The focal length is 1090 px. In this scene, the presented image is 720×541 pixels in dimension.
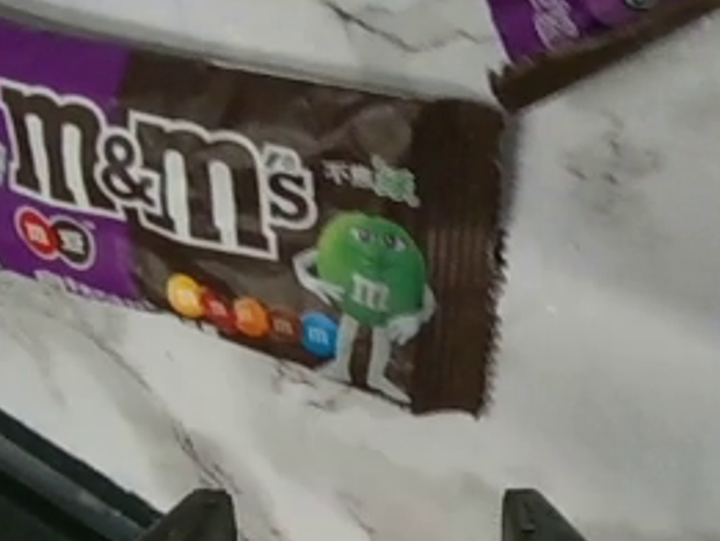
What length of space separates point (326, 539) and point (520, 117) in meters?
0.12

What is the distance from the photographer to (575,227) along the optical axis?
0.18m

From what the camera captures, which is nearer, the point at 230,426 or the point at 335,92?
the point at 335,92

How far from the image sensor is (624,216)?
0.570ft

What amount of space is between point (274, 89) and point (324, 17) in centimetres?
1.5

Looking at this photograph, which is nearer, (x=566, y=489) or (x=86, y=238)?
(x=566, y=489)

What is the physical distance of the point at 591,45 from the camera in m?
0.15

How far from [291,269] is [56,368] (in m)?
0.10

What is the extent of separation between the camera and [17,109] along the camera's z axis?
218 millimetres

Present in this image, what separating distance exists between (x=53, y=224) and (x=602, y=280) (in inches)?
4.45

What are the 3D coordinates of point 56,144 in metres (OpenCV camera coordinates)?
(-0.058, -0.024, 0.215)

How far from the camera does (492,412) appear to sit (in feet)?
0.68

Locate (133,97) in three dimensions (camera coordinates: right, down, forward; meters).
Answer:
(-0.041, -0.031, 0.203)

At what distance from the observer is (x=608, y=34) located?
0.486 ft

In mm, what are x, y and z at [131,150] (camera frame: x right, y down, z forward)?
(-42, -22, 205)

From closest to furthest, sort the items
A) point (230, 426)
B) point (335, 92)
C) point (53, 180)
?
point (335, 92) < point (53, 180) < point (230, 426)

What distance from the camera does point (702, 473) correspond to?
7.32 inches

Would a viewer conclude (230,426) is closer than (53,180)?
No

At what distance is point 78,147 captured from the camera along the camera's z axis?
0.695ft

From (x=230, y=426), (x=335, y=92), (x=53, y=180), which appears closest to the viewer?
(x=335, y=92)

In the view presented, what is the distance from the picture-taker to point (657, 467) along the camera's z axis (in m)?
0.19

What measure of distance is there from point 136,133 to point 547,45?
8.4 cm
